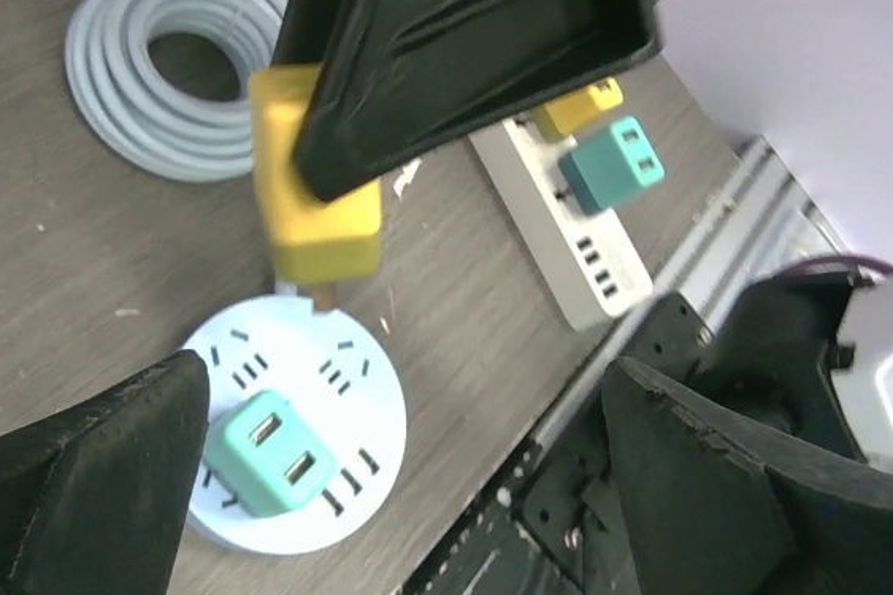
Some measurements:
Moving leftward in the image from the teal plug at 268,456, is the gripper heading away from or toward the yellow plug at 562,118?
Away from
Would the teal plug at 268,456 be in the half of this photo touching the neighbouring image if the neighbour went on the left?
Yes
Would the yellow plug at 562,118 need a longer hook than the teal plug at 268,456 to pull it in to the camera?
Yes
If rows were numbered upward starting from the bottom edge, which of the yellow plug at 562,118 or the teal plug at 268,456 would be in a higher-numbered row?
The yellow plug
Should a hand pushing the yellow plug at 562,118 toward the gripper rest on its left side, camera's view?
No
